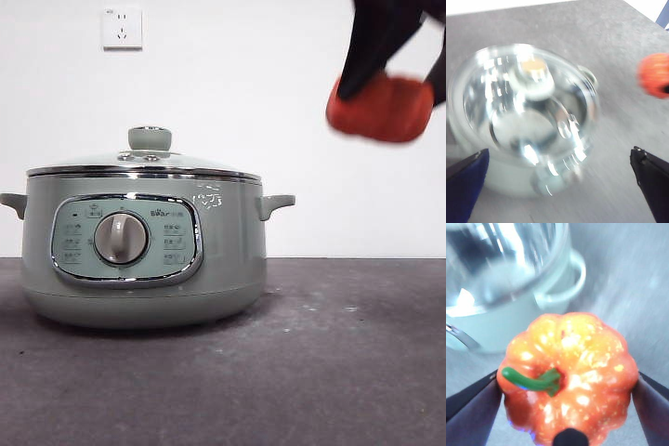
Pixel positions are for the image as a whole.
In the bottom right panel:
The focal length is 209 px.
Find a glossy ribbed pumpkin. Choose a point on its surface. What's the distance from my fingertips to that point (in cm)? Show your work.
Where the fingertips would meet: pixel (566, 374), depth ≈ 13.4 cm
Glossy ribbed pumpkin: pixel (571, 384), depth ≈ 10.2 cm
Forward = object depth − fingertip depth = 10.2 − 13.4 = -3.2 cm
Right of the fingertips ≈ 0.2 cm
Down from the fingertips ≈ -0.1 cm
Total distance = √(forward² + right² + down²) = √((-3.2)² + 0.2² + (-0.1)²) = 3.2 cm
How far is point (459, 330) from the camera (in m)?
0.243
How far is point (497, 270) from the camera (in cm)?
38.1
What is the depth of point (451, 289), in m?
0.345
